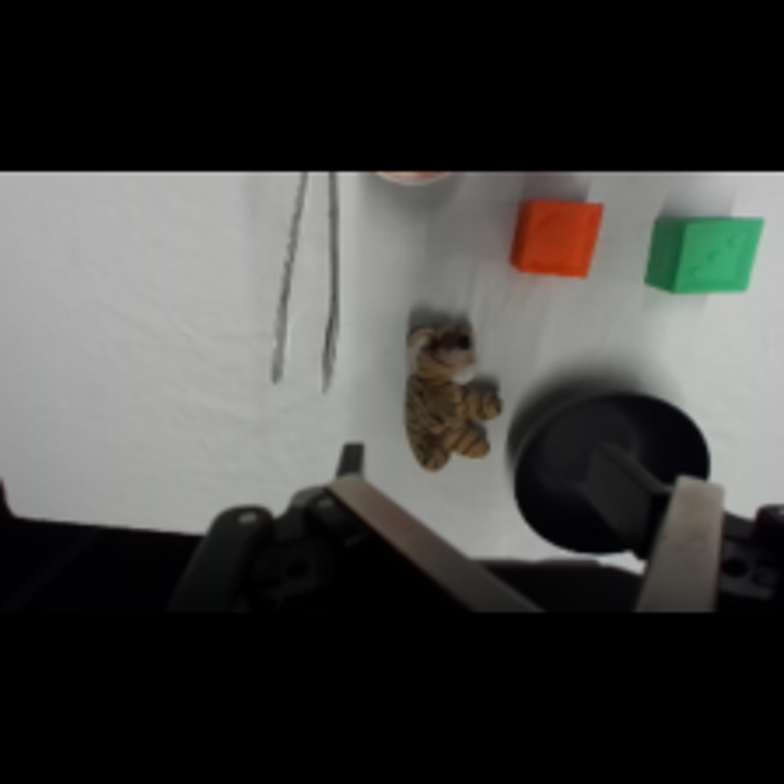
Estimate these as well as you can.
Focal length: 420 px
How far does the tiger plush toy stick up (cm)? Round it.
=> 8 cm
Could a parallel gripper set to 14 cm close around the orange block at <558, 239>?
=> yes
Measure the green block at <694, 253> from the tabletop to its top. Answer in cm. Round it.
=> 5 cm
